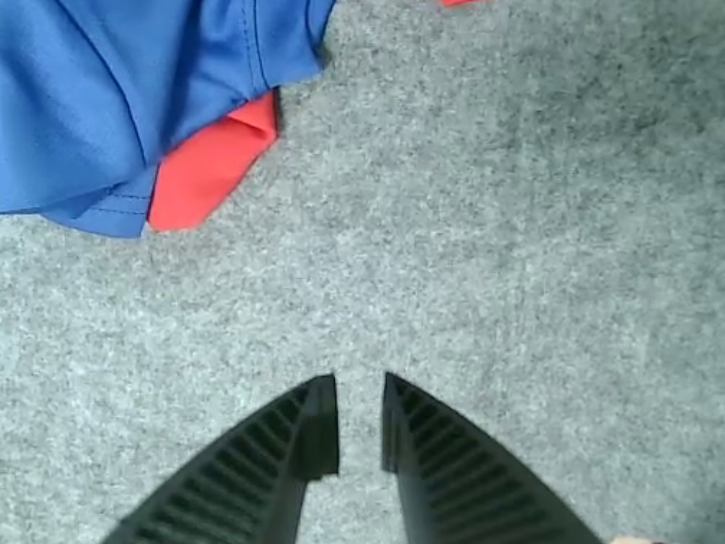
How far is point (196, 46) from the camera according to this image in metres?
0.222

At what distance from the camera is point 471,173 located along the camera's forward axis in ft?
0.767

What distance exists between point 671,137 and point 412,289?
0.103 m

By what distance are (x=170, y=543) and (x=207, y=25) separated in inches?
7.16

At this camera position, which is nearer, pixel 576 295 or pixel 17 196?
pixel 17 196

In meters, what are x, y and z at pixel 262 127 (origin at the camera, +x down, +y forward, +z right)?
(-0.052, 0.235, -0.036)

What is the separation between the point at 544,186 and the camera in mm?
230

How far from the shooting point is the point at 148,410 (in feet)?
0.913

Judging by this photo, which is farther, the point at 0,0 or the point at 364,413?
the point at 364,413

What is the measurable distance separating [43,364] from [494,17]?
0.758 ft

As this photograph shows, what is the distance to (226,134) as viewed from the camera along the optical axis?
237 mm

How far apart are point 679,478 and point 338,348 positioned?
135 mm

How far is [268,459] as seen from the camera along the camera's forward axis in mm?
102

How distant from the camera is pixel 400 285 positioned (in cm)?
24.6

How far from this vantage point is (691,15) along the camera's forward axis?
0.694 feet

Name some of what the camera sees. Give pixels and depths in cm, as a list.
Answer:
- red shirt (210, 176): 24.2 cm
- blue shirt (118, 55): 20.2 cm

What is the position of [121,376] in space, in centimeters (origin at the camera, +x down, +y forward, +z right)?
(4.4, 27.8, -10.2)

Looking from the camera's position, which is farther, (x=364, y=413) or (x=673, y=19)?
(x=364, y=413)
